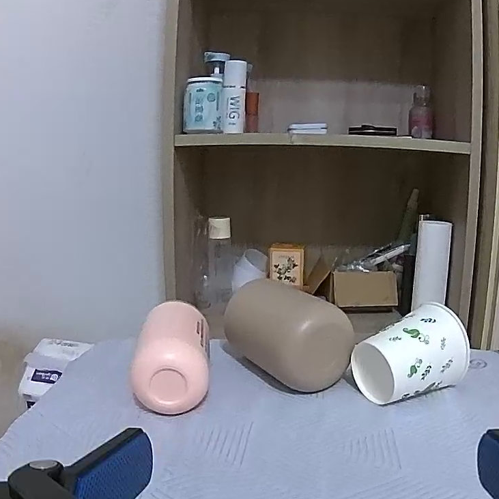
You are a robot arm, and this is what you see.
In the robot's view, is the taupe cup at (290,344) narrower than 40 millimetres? Nope
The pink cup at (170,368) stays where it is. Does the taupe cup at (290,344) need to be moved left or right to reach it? left
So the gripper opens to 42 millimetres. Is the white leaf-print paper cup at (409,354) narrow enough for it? Nope
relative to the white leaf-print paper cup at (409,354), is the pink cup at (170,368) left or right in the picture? left
